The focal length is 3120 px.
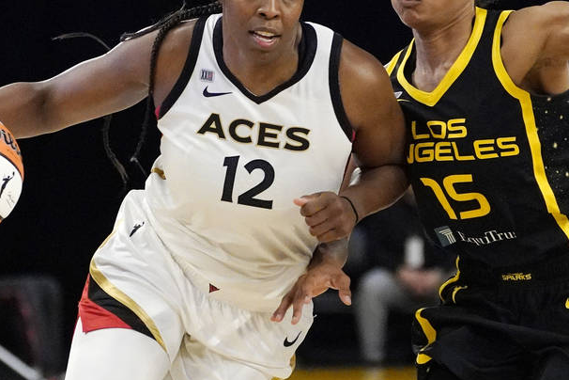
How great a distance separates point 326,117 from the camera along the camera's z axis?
23.5 feet

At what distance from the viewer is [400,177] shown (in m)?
7.31

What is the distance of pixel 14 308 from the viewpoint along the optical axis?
19.4 metres

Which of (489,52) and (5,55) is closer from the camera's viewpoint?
(489,52)

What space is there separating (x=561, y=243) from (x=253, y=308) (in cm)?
75

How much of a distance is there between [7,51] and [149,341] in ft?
54.5

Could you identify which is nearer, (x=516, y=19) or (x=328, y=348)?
(x=516, y=19)

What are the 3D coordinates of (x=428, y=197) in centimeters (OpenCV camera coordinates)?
(34, 2, 731)

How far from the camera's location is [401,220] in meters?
22.2

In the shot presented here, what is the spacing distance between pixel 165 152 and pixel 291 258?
1.29ft

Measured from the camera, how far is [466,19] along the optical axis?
291 inches

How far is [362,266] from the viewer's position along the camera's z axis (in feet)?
75.5

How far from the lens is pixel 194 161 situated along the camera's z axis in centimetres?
711

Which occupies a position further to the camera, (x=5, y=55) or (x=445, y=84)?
(x=5, y=55)

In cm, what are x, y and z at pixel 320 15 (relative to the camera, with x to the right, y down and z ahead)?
(27, -131, 2355)

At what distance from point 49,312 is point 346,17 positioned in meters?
5.24

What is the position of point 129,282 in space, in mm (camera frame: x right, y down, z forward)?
(-357, 213, 7183)

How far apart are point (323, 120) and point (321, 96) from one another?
6 centimetres

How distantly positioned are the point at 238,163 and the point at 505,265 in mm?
674

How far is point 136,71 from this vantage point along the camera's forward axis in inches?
286

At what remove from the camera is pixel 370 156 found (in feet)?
24.2
